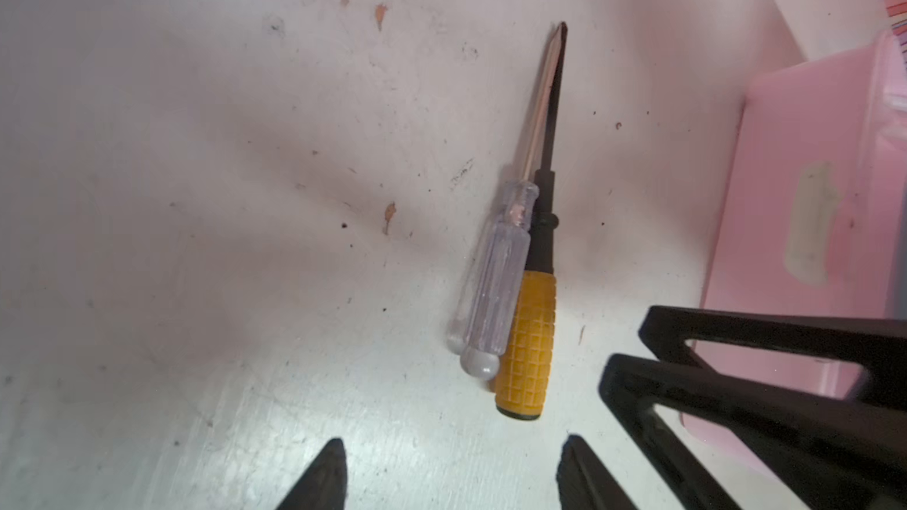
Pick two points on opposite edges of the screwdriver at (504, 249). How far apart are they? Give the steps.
True size ≈ 14.6 cm
Opposite edges: (475, 376), (557, 28)
Size in the image = sqrt((557 - 475)^2 + (376 - 28)^2) = 358 px
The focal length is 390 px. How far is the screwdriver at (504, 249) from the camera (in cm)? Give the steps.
Depth = focal length * true size / size in the image = 390 * 14.6 / 358 = 15.9 cm
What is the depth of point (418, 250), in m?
0.147
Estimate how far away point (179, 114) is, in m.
0.104
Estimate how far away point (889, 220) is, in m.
0.270
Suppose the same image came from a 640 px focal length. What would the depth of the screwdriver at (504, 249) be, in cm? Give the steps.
Depth = focal length * true size / size in the image = 640 * 14.6 / 358 = 26.1 cm
